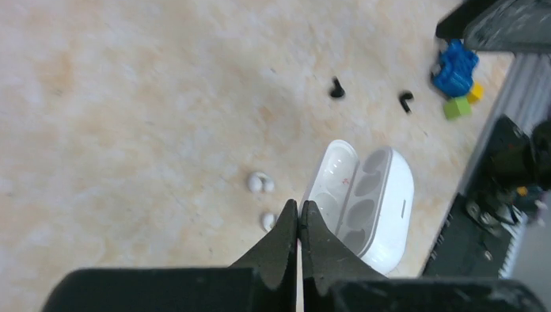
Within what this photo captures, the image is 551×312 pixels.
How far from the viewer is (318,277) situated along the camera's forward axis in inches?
2.80

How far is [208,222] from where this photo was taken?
35.3 centimetres

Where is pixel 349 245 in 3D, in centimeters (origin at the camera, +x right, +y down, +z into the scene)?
(3.1, 3.7, 13.9)

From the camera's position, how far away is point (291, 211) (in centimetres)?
12.9

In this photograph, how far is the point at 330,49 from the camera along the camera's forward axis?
1.512ft

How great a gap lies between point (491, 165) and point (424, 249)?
17.7cm

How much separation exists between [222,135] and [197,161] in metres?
0.041

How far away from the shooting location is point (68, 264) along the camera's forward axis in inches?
12.07

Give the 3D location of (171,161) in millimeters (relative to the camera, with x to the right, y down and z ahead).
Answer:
(-105, 5, 357)

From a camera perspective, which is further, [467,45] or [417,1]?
[417,1]

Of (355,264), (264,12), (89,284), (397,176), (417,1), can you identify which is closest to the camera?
(89,284)

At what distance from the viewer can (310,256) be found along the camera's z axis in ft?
0.279

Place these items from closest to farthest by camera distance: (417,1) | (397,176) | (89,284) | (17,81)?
(89,284) → (397,176) → (17,81) → (417,1)

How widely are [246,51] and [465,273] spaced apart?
1.322 feet

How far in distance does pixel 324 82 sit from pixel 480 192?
28.0 centimetres

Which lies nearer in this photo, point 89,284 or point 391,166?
point 89,284

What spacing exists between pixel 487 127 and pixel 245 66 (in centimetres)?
39.6

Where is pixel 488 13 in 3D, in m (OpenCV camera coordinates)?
(0.105, -0.070, 0.161)

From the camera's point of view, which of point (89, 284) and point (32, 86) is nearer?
point (89, 284)

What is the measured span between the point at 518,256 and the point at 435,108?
253 mm

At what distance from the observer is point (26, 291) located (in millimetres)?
293

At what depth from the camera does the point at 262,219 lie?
14.51 inches

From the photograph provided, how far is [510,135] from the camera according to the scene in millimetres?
530
